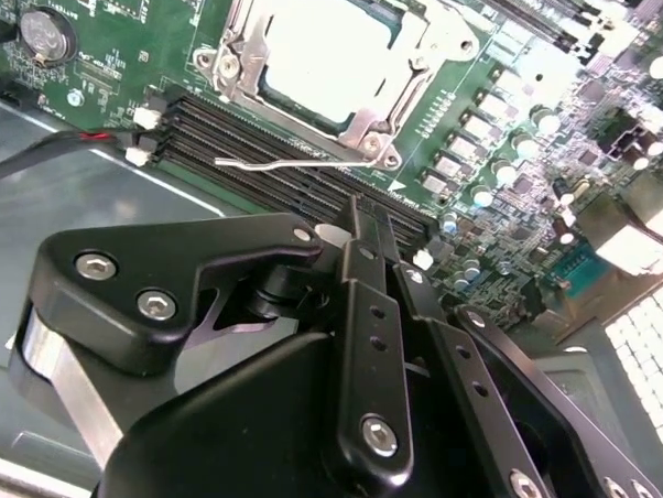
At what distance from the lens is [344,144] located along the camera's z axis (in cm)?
19.9

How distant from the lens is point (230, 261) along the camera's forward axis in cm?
9.3

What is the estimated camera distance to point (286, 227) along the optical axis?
115mm

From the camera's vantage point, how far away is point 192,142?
8.10 inches

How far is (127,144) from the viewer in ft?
0.634

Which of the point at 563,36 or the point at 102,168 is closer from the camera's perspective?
the point at 563,36

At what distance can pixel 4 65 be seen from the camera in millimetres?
201

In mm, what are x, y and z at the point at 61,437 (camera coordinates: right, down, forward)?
(-77, 54, 122)

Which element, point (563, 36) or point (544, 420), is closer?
point (544, 420)

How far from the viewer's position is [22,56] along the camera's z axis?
19.7 centimetres

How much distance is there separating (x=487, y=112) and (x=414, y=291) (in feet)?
0.321

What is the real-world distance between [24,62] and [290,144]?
0.129 metres

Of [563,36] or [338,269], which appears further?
[563,36]

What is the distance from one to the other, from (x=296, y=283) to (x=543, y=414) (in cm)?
6.4

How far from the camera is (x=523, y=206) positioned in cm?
20.8

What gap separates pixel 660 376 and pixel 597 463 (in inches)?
4.23

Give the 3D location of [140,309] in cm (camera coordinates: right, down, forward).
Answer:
(-3.1, 1.0, 7.0)

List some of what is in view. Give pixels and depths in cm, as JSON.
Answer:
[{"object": "cpu cover", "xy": [261, 60], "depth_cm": 17.7}, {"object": "thin silvery locking lever", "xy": [314, 163], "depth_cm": 20.4}]
